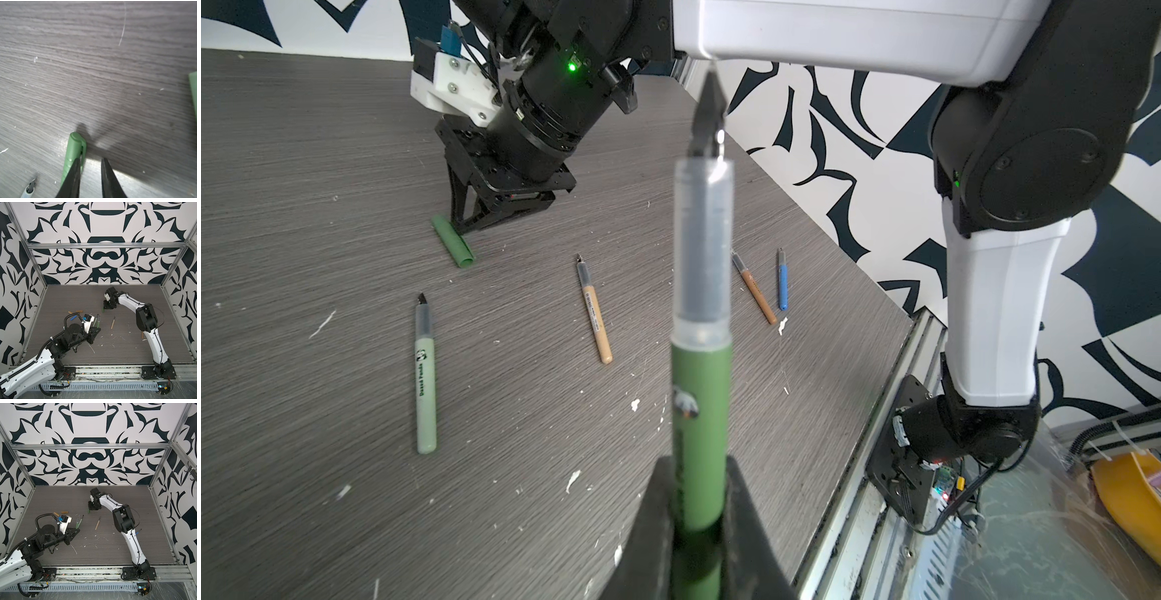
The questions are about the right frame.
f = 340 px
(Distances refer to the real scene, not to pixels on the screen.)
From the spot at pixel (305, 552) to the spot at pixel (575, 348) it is 18.7 cm.
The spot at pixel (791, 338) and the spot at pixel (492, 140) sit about 38.8 cm from each other.
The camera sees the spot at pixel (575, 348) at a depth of 31.8 cm.
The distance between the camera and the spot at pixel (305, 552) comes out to 18.8 cm.
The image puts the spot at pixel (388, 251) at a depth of 29.6 cm.
